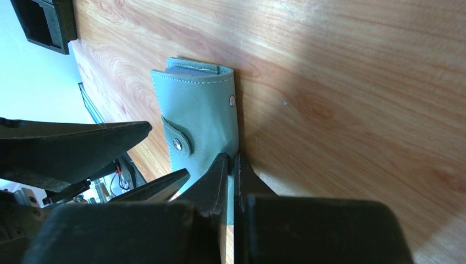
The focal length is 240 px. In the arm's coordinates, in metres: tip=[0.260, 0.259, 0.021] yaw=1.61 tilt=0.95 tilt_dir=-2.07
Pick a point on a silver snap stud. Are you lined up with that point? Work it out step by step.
Silver snap stud: pixel (177, 143)
Going straight down, the gripper lands at: (235, 152)
Error right in the picture ≈ -0.033 m
Error up in the picture ≈ 0.002 m
Picture right, in the arm's axes = (cos(yaw), sin(yaw)) = (cos(1.61), sin(1.61)) = (-0.039, 0.999)
Picture up, in the arm's axes = (-sin(yaw), cos(yaw)) = (-0.999, -0.039)
Move = error right * picture right + error up * picture up = -0.033 * (-0.039, 0.999) + 0.002 * (-0.999, -0.039) = (-0.001, -0.033) m
New position = tip + move = (0.260, 0.259) + (-0.001, -0.033) = (0.259, 0.226) m
Distance to move = sqrt((-0.001)^2 + (-0.033)^2) = 0.033 m
Lined up (within 0.02 m)? 0.033 >= 0.02, so no
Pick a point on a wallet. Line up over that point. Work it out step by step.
Wallet: pixel (194, 83)
Going straight down, the gripper lands at: (235, 152)
Error right in the picture ≈ -0.007 m
Error up in the picture ≈ 0.048 m
Picture right, in the arm's axes = (cos(yaw), sin(yaw)) = (cos(1.61), sin(1.61)) = (-0.039, 0.999)
Picture up, in the arm's axes = (-sin(yaw), cos(yaw)) = (-0.999, -0.039)
Move = error right * picture right + error up * picture up = -0.007 * (-0.039, 0.999) + 0.048 * (-0.999, -0.039) = (-0.048, -0.009) m
New position = tip + move = (0.260, 0.259) + (-0.048, -0.009) = (0.212, 0.250) m
Distance to move = sqrt((-0.048)^2 + (-0.009)^2) = 0.049 m
Lined up before moving (within 0.02 m)? 0.049 >= 0.02, so no
